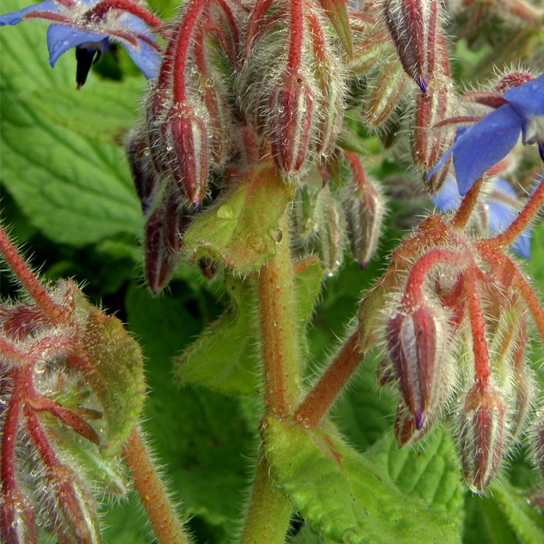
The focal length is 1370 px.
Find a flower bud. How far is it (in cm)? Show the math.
Position in the image: (421, 358)
Edges: (417, 305), (421, 428)
Size in the image = √((421 − 417)² + (428 − 305)²) = 123 px
Real size ≈ 1.3 cm
Depth = focal length × real size ÷ size in the image = 1370 × 1.3 ÷ 123 = 14.5 cm
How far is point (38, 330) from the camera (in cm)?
15.5
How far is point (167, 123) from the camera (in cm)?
14.8
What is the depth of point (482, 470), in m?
0.151
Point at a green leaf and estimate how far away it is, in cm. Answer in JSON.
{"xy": [382, 514], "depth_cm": 15.2}
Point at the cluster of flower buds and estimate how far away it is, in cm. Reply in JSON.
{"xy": [468, 356], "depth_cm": 15.6}
